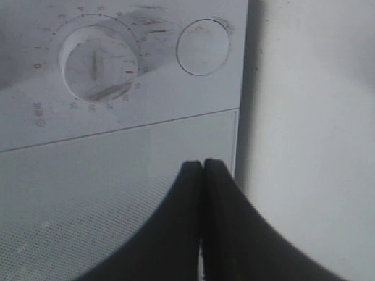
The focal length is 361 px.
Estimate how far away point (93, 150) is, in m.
0.215
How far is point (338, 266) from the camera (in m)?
0.202
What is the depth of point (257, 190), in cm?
27.6
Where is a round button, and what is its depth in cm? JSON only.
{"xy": [203, 46], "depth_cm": 21.5}
